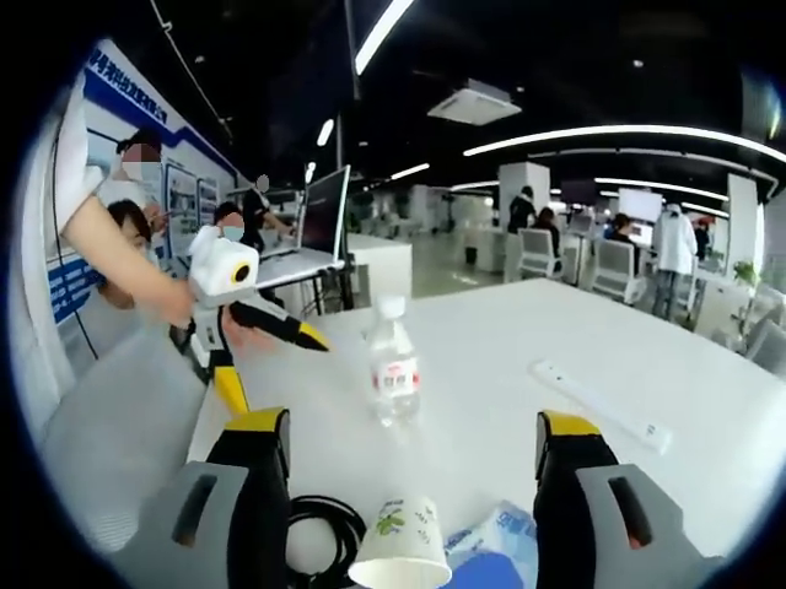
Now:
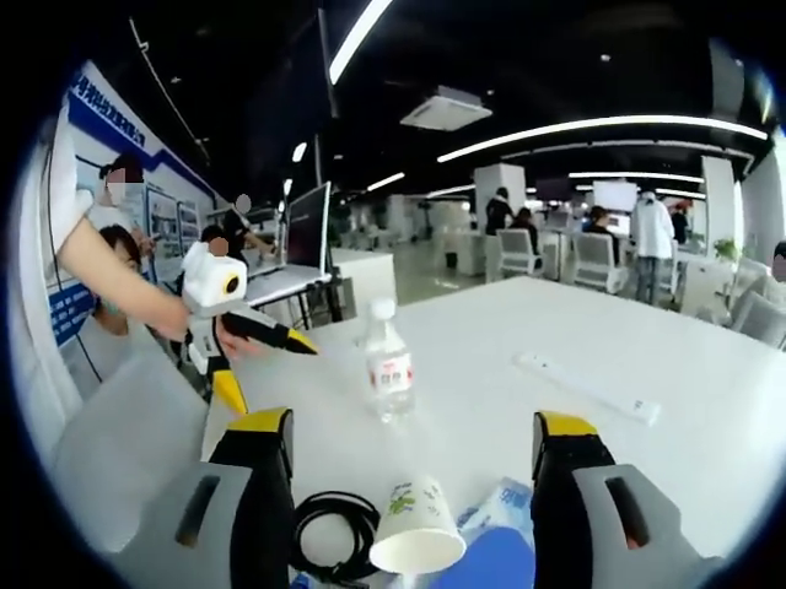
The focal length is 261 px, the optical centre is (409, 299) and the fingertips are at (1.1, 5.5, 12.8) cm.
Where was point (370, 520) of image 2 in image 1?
[354, 528]
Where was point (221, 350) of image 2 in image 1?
[225, 343]
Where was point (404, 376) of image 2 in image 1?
[410, 379]
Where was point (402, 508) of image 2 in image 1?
[389, 529]
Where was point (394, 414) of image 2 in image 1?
[396, 419]
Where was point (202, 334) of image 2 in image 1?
[205, 325]
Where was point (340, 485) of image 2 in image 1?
[330, 490]
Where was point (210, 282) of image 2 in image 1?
[218, 271]
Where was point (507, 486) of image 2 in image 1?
[506, 509]
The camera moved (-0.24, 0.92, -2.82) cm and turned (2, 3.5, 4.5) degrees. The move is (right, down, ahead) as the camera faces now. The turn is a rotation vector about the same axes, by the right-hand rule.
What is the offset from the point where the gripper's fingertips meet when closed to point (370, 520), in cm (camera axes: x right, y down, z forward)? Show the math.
Match in image 1: (354, 528)
Lens distortion: too large to triangulate
Estimated depth ≈ 18.4 cm
Right of the camera ≈ -3.8 cm
Down from the camera ≈ 21.7 cm
Offset = (right, down, depth) − fingertips = (-3.8, 21.7, 18.4) − (1.1, 5.5, 12.8) = (-4.9, 16.2, 5.6) cm
Would closing now pinch that exact spot? no
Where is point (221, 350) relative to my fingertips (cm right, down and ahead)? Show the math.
Match in image 1: (225, 343)
Lens distortion: large, but it has little effect on this depth
Corrected for the turn = (225, 343) rotated by (-2, -3.5, -4.5) degrees = (203, 370)
Disparity in y = 370 − 350 = 20 px
Pixels from centre = 370 − 299 = 71 px
Depth = (focal length × move down − pixels from centre × move ahead) / disparity = (261 × 0.92 − 71 × (-2.82)) / 20 = (240.12 − (-200.22)) / 20 = 440.34 / 20 = 22.0 cm
Right of the camera ≈ -19.9 cm
Down from the camera ≈ 5.4 cm
Offset = (right, down, depth) − fingertips = (-19.9, 5.4, 22.0) − (1.1, 5.5, 12.8) = (-21.0, -0.1, 9.2) cm
Would closing now pinch that exact spot? no
